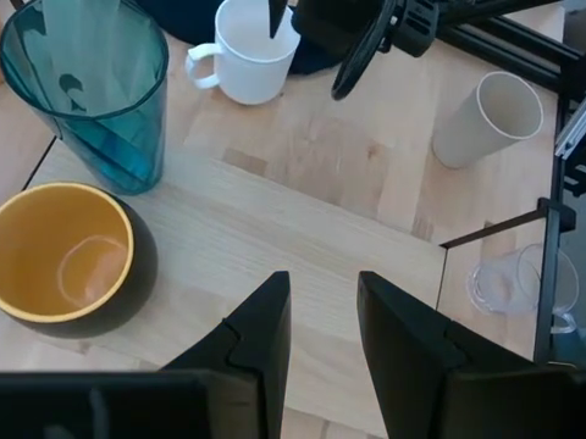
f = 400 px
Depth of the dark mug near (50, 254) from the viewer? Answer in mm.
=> It's about 303 mm away.
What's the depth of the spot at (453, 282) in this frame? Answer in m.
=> About 0.464 m.
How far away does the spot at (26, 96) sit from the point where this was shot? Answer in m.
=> Roughly 0.213 m.
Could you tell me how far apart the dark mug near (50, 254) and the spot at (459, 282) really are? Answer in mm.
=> Somewhere around 420 mm.
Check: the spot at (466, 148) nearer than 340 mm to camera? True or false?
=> false
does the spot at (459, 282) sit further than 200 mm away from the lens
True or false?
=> true
